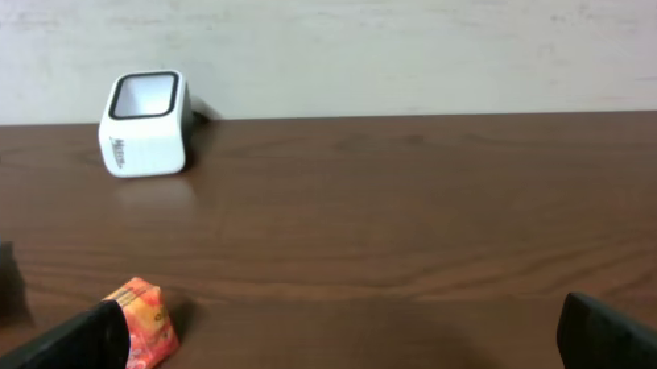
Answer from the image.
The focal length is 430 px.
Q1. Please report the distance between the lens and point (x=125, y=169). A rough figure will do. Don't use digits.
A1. forty-six centimetres

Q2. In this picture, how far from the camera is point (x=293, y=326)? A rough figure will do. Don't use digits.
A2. twenty-nine centimetres

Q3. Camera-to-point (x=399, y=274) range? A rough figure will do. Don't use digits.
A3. thirty-three centimetres

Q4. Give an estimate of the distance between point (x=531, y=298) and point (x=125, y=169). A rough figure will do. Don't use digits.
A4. forty-one centimetres

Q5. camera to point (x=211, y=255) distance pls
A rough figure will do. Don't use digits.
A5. thirty-six centimetres

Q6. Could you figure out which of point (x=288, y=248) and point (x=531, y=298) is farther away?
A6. point (x=288, y=248)

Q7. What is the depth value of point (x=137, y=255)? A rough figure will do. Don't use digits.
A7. thirty-six centimetres

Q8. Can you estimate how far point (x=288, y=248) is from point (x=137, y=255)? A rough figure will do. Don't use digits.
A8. thirteen centimetres

